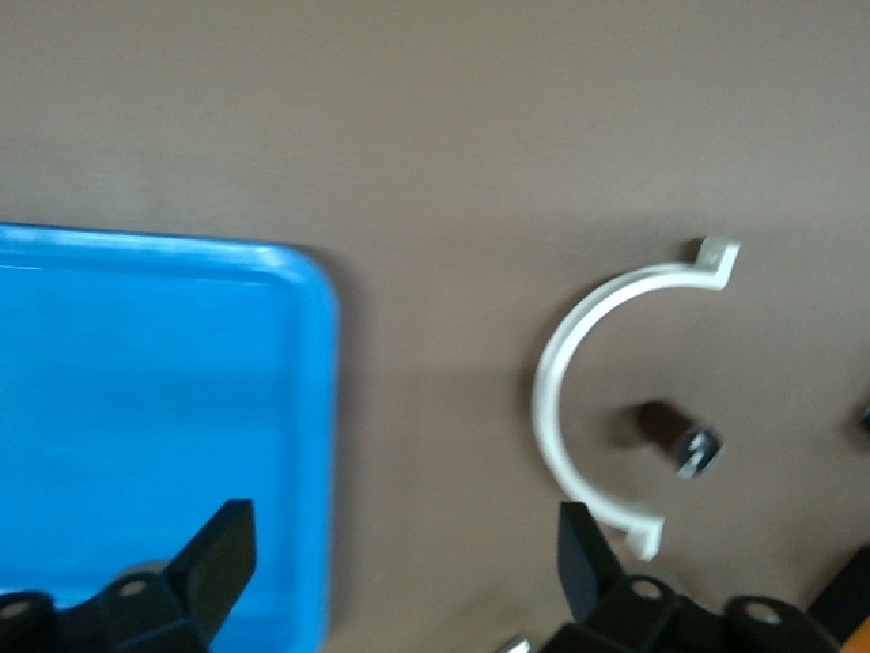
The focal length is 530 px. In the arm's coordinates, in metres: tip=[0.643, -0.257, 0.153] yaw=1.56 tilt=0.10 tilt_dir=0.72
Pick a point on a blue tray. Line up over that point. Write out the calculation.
Blue tray: pixel (167, 363)
Going straight down, the gripper lands at: (404, 392)
Error right in the image ≈ -0.138 m
Error up in the image ≈ 0.023 m
Image right, in the arm's axes = (cos(yaw), sin(yaw)) = (cos(1.56), sin(1.56)) = (0.011, 1.000)
Image up, in the arm's axes = (-sin(yaw), cos(yaw)) = (-1.000, 0.011)
Move = error right · image right + error up · image up = -0.138 · (0.011, 1.000) + 0.023 · (-1.000, 0.011) = (-0.025, -0.138) m
New position = tip + move = (0.643, -0.257) + (-0.025, -0.138) = (0.618, -0.395) m
Length of the move = √((-0.025)² + (-0.138)²) = 0.140 m
Already lined up (within 0.02 m)? 0.140 ≥ 0.02, so no
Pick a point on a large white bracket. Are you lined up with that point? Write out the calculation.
Large white bracket: pixel (711, 268)
Going straight down, the gripper lands at: (404, 392)
Error right in the image ≈ 0.178 m
Error up in the image ≈ 0.072 m
Image right, in the arm's axes = (cos(yaw), sin(yaw)) = (cos(1.56), sin(1.56)) = (0.011, 1.000)
Image up, in the arm's axes = (-sin(yaw), cos(yaw)) = (-1.000, 0.011)
Move = error right · image right + error up · image up = 0.178 · (0.011, 1.000) + 0.072 · (-1.000, 0.011) = (-0.070, 0.179) m
New position = tip + move = (0.643, -0.257) + (-0.070, 0.179) = (0.573, -0.078) m
Length of the move = √((-0.070)² + 0.179²) = 0.192 m
Lined up (within 0.02 m)? 0.192 ≥ 0.02, so no
